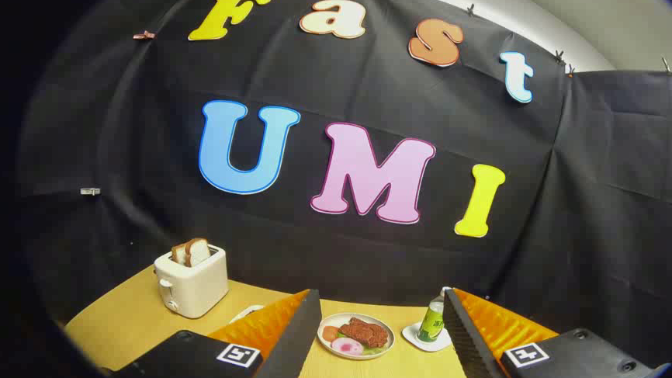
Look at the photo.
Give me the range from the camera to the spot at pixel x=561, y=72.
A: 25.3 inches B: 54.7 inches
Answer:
A
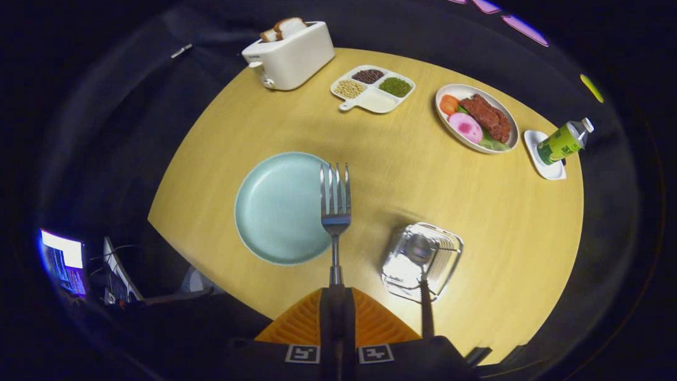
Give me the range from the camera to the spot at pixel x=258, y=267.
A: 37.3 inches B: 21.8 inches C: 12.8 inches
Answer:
C
